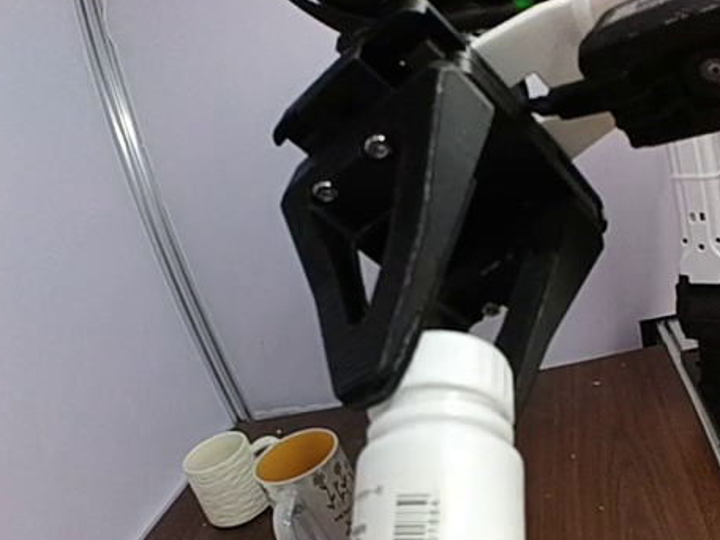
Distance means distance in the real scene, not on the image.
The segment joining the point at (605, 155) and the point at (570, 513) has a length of 47.2 centimeters.
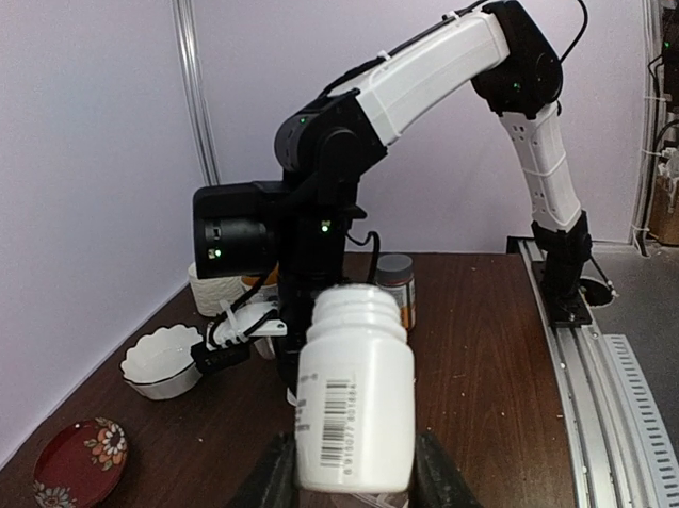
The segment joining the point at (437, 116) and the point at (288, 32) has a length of 37.2 centimeters.
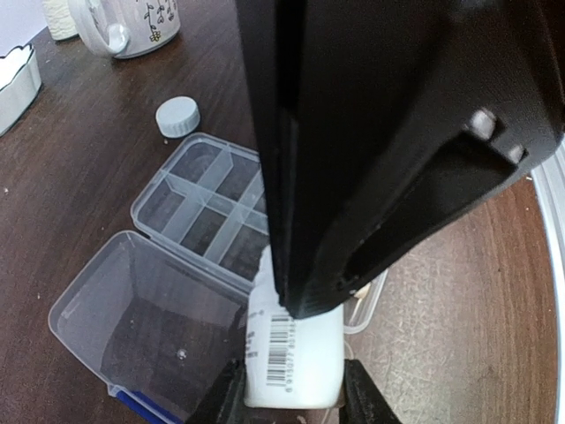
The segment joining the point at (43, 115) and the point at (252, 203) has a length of 24.2 centimeters.
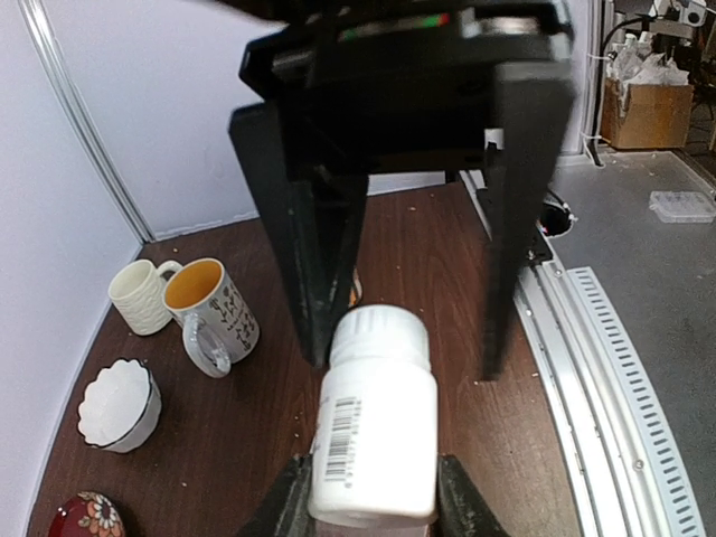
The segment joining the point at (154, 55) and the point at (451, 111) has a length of 70.2 centimeters.
